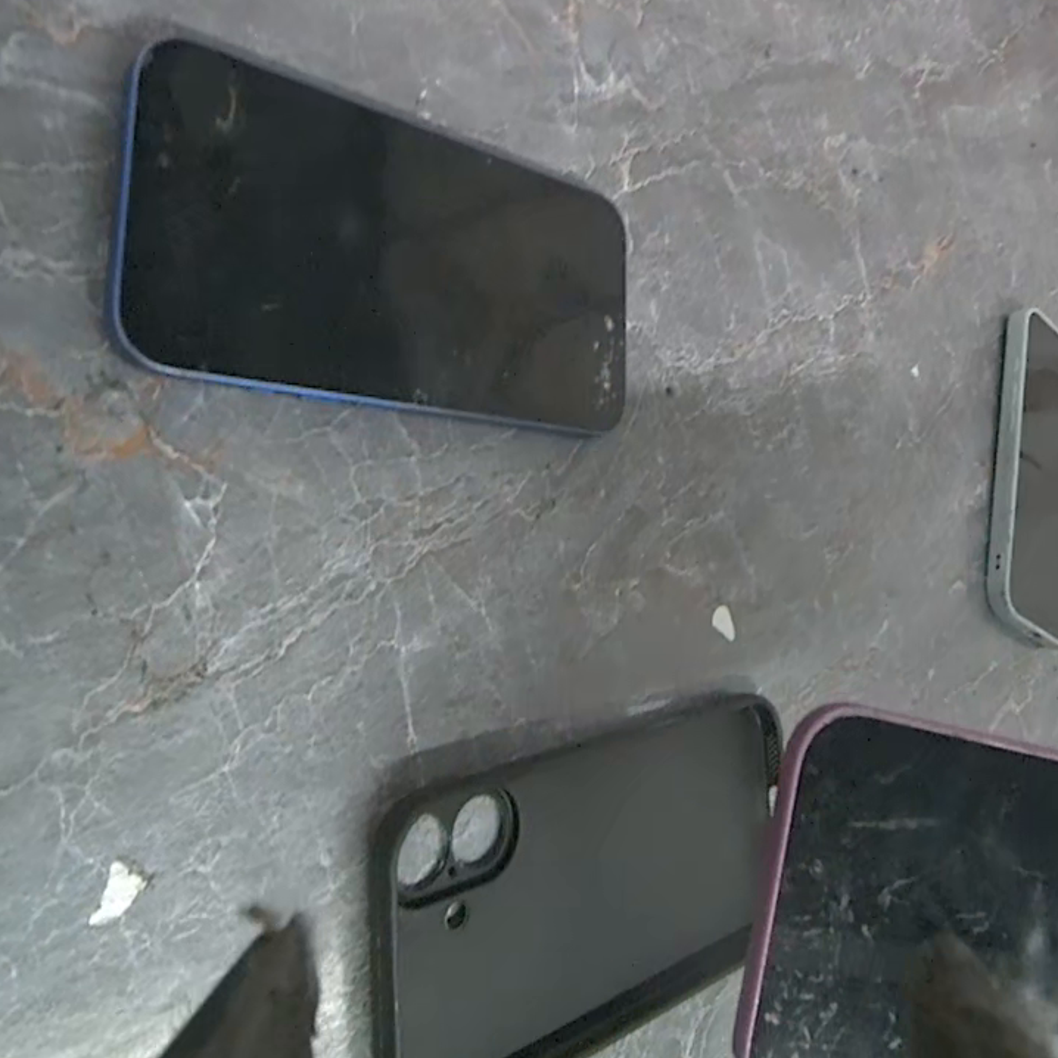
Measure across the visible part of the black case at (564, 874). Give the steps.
Real span ≈ 7.9 cm
Opposite edges: (525, 755), (618, 1036)
Apparent span = √((618 - 525)² + (1036 - 755)²) = 296 px
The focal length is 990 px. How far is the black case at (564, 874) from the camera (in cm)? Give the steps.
Depth = focal length × real span / apparent span = 990 × 7.9 / 296 = 26.4 cm
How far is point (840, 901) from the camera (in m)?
0.183
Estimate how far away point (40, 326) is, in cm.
20.1
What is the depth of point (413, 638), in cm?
24.9
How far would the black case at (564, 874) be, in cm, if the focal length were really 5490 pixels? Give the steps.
Depth = focal length × real span / apparent span = 5490 × 7.9 / 296 = 146.5 cm
